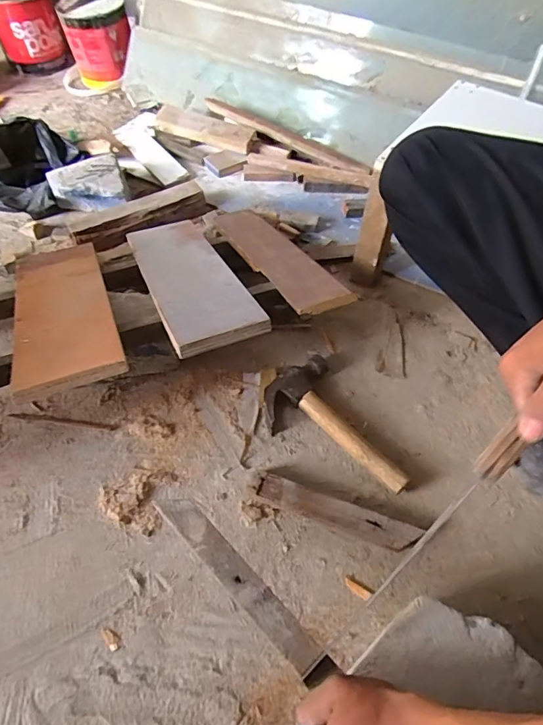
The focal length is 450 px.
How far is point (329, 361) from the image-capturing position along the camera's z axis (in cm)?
66.2

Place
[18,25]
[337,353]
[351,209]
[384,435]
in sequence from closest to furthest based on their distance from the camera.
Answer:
1. [384,435]
2. [337,353]
3. [351,209]
4. [18,25]

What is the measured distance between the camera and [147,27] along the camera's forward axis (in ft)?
3.364

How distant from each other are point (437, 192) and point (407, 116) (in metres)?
0.573

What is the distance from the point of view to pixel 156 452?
0.579 metres

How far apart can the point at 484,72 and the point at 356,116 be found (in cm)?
24.6

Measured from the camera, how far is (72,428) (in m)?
0.597

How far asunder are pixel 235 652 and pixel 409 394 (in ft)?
1.249

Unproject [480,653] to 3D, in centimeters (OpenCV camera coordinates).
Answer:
(18.8, 26.2, 40.3)

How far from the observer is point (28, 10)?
1.025 m

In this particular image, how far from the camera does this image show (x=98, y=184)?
2.559ft

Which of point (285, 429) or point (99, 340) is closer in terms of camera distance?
point (99, 340)

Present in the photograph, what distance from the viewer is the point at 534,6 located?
758mm

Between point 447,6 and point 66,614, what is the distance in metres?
1.113

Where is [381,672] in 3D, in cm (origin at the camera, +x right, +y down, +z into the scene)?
(9.7, 27.2, 39.6)

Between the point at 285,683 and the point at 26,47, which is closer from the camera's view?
the point at 285,683

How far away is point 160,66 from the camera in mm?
1033

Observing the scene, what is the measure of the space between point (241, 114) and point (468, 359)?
2.229 feet

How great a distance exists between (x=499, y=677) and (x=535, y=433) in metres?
0.235

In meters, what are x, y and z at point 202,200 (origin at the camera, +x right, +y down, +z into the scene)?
(-0.125, -0.295, 0.820)

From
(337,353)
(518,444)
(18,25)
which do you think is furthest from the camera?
(18,25)

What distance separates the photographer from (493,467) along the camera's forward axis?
33.9 centimetres

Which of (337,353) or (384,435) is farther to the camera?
(337,353)
